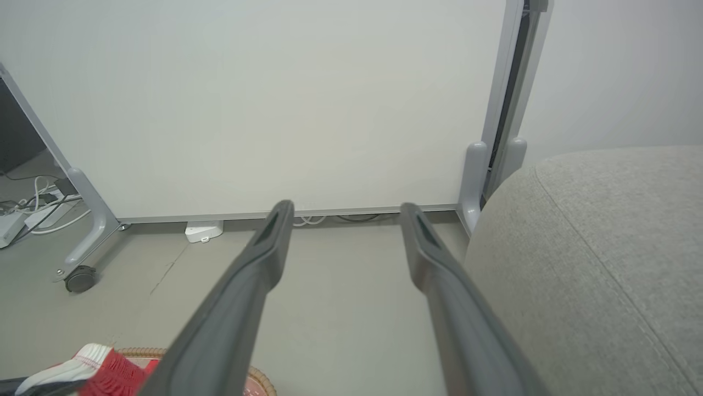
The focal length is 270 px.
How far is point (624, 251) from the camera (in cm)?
18.4
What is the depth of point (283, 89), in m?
0.51
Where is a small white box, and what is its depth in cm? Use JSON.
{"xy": [201, 230], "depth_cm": 73.1}
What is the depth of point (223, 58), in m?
0.48
